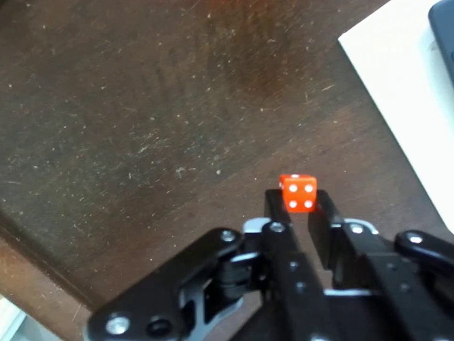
The small orange-red die is approximately 1.5cm in width.
From where the picture was taken, the small orange-red die is about 16.1cm away.
